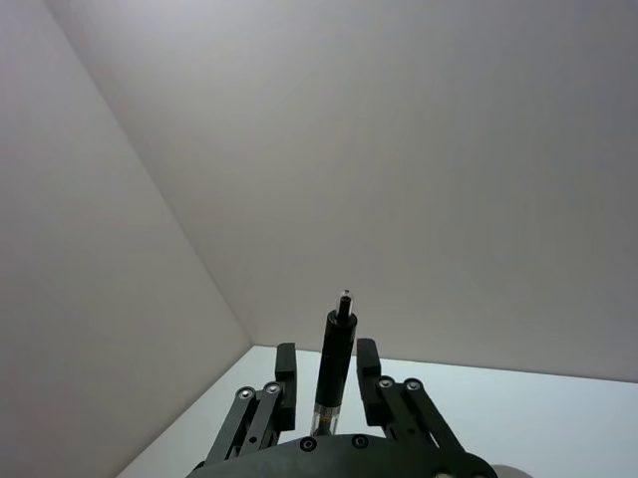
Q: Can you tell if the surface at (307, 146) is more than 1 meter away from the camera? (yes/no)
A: No
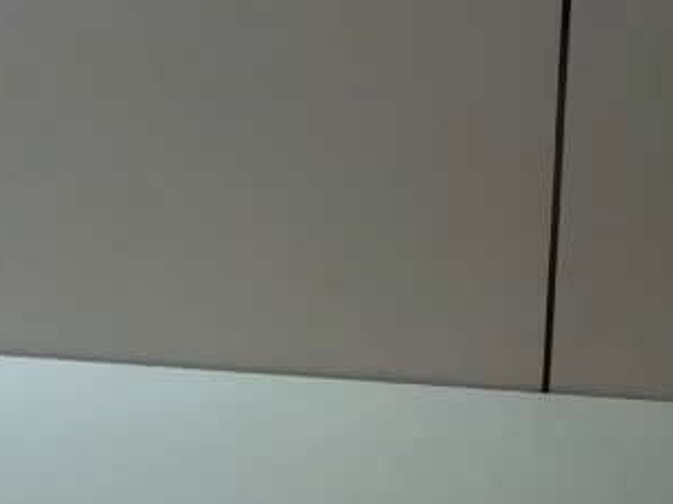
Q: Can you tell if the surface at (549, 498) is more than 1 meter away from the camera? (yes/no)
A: No
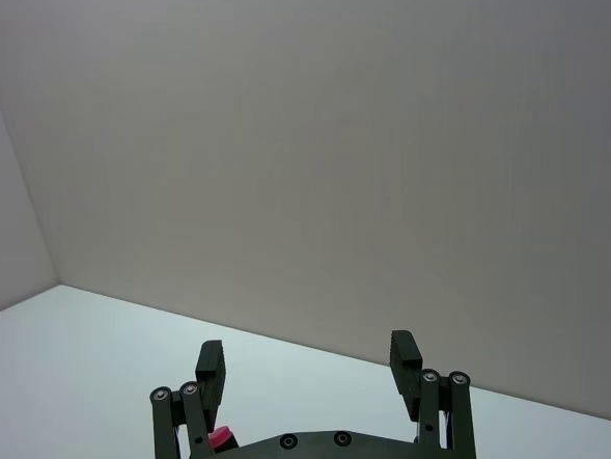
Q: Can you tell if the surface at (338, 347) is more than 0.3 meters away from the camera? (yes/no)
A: Yes
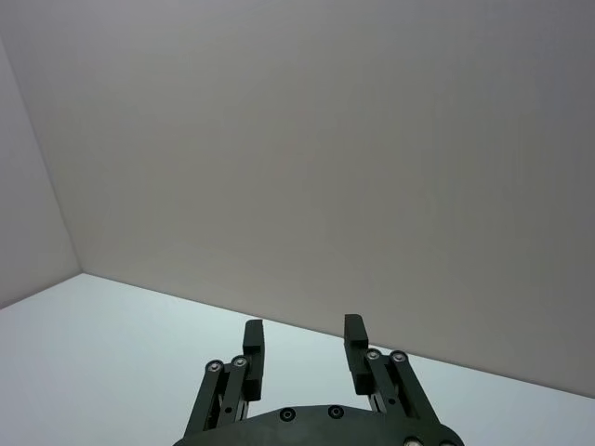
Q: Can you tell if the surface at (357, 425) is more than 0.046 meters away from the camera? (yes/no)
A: Yes
